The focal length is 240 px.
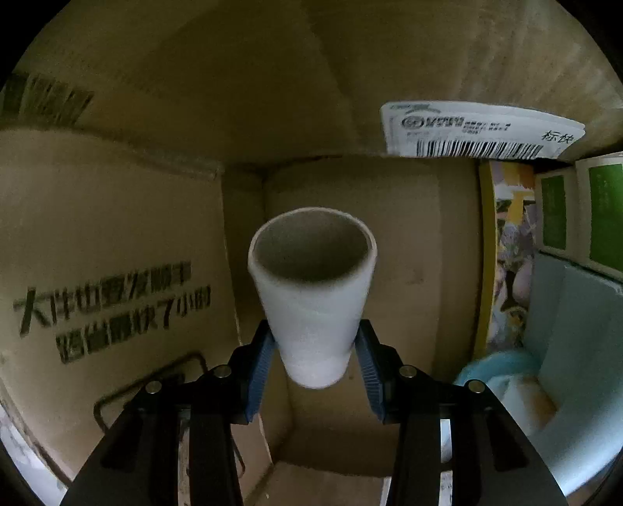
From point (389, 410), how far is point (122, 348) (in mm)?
110

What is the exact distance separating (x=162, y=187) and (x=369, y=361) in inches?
5.03

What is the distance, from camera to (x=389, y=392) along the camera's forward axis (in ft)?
0.233

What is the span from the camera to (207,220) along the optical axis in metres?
0.128

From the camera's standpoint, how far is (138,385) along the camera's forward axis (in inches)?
2.94

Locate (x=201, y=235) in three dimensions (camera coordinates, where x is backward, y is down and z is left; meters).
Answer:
(-0.125, -0.016, 0.064)

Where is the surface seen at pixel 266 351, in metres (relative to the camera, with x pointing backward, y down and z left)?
(-0.099, 0.039, 0.021)

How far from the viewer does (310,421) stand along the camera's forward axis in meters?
0.199

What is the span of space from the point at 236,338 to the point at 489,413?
0.451 ft

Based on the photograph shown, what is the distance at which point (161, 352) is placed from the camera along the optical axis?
0.096m

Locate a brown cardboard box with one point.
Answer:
(117, 234)

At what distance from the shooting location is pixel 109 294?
7.2 centimetres

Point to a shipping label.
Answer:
(479,136)

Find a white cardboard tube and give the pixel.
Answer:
(312, 304)

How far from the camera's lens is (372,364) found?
3.40 inches

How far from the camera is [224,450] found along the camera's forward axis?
4.4cm

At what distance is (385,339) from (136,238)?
0.551 ft
